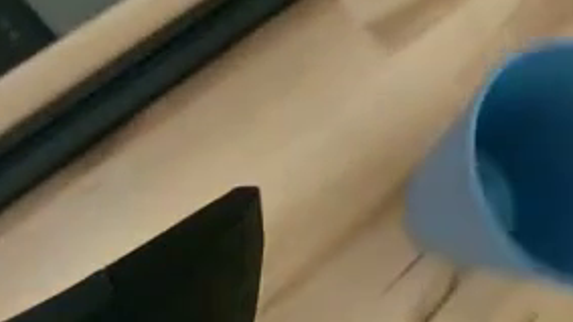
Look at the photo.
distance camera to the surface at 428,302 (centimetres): 28.9
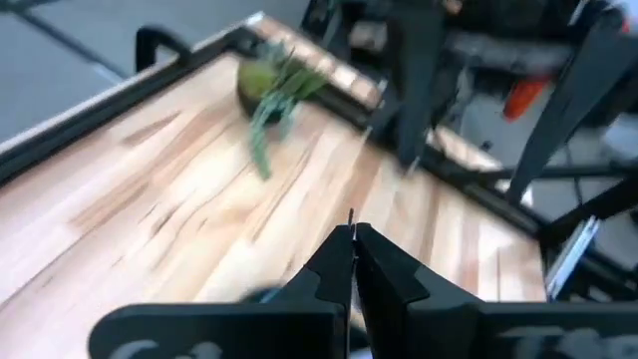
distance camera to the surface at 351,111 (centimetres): 64.3
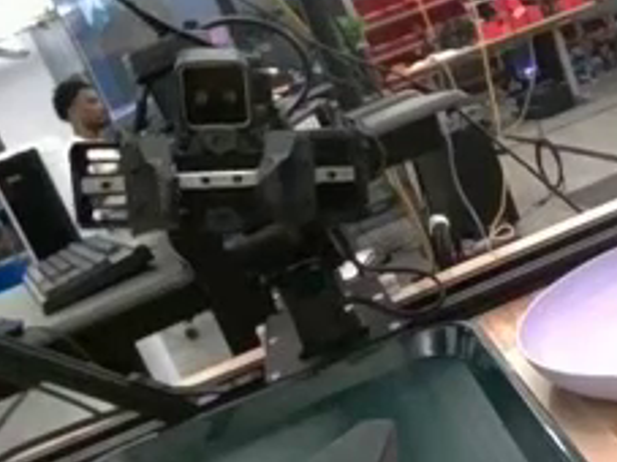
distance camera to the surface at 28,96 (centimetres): 466.9
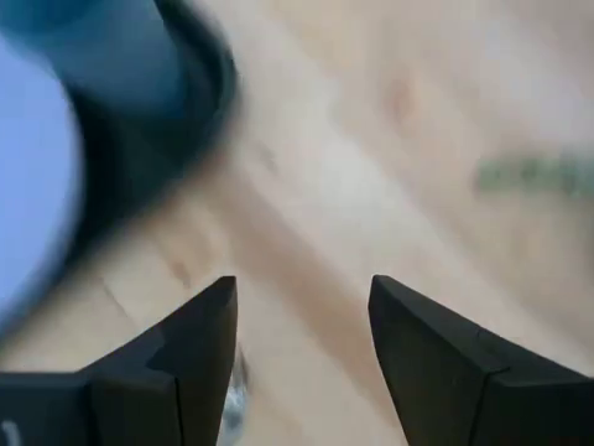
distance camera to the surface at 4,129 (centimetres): 30.6
